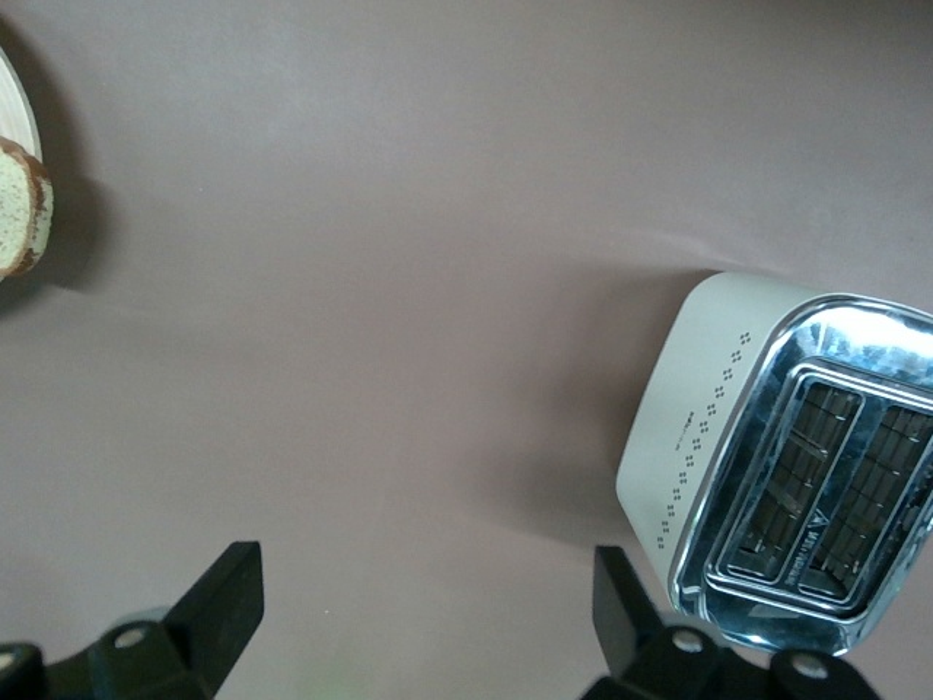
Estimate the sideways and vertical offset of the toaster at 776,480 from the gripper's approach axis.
right 22 centimetres, down 5 centimetres
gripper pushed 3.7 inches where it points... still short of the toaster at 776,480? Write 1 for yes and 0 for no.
1
